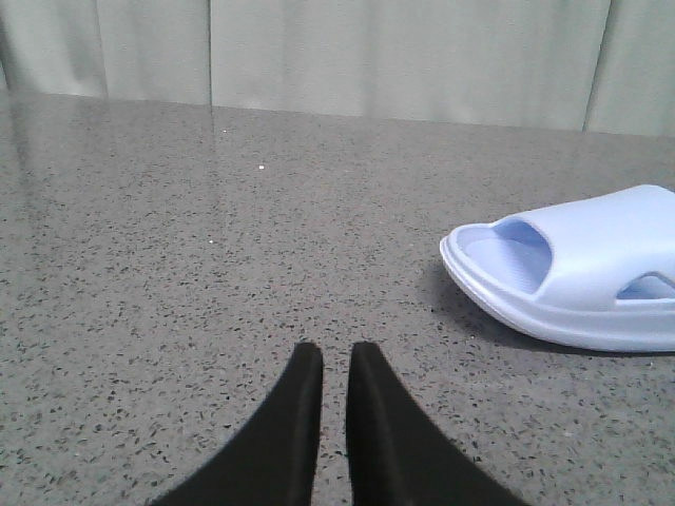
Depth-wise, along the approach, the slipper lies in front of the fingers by 12.0 cm.
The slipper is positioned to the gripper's right.
